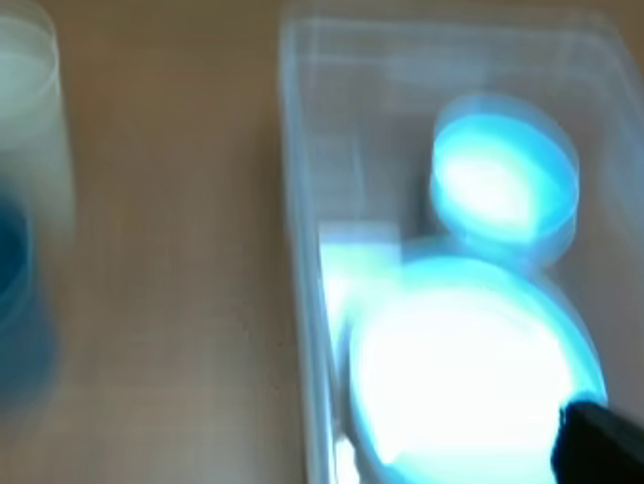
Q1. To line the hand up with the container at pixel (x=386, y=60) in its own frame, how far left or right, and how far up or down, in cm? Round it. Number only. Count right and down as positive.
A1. +11, +5

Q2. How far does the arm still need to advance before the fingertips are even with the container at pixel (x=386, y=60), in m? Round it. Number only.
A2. 0.43

